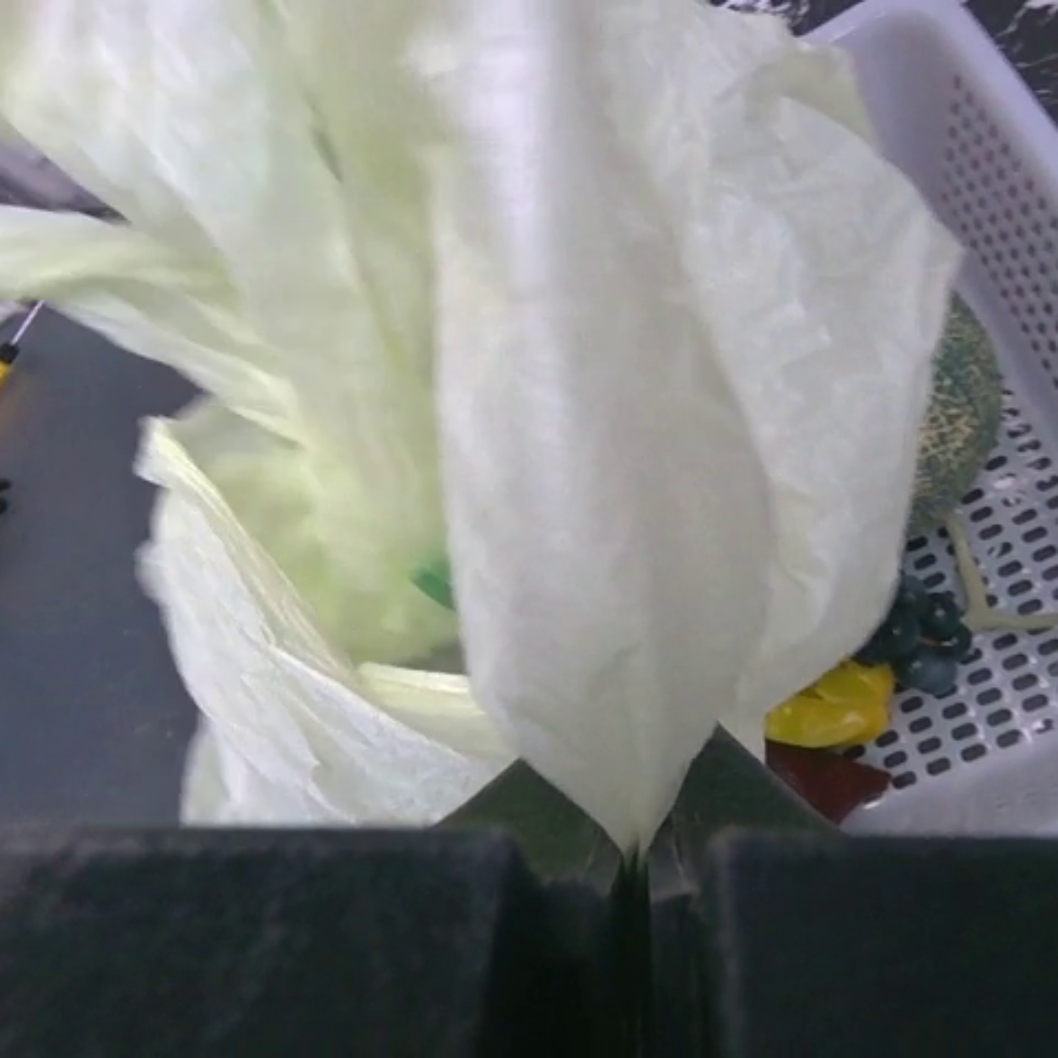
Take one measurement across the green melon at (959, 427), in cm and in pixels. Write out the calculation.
Actual span ≈ 7.9 cm
Edges: (941, 524), (979, 325)
Span in pixels = √((979 − 941)² + (524 − 325)²) = 203 px
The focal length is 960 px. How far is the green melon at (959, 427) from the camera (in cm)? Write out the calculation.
Depth = focal length × actual span / span in pixels = 960 × 7.9 / 203 = 37.4 cm
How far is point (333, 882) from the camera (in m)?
0.033
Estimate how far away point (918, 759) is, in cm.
41.2
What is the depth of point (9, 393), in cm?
80.7
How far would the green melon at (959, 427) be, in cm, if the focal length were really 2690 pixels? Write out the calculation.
Depth = focal length × actual span / span in pixels = 2690 × 7.9 / 203 = 104.7 cm
